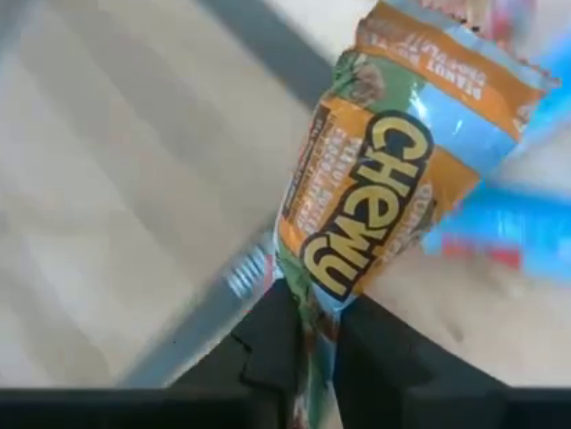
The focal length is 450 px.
* **lens-to-point column 61, row 287 distance (millimeters):** 295
* **lens-to-point column 344, row 103 distance (millimeters):** 81
* **lens-to-point column 360, row 8 distance (millimeters):** 216
